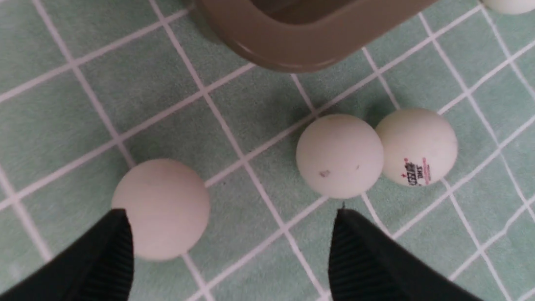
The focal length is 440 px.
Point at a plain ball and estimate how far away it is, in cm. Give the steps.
Location: (161, 194)
Edge pixels: (143, 163), (185, 252)
Size in the image = √((185 - 143)² + (252 - 163)²) = 98 px
Actual size ≈ 4.0 cm
Depth = focal length · actual size / size in the image = 440 · 4.0 / 98 = 18.0 cm
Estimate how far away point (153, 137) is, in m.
0.210
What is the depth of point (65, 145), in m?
0.198
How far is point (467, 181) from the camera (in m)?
0.262
